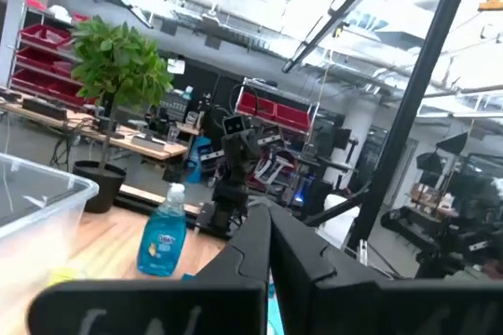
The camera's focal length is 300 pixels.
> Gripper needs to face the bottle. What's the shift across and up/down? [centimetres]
The alignment correction needed for the bottle in the gripper frame is 14.7 centimetres to the left and 22.7 centimetres down.
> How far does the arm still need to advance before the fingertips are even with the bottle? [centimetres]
The gripper's remaining advance to be level with the bottle is 35.6 centimetres.
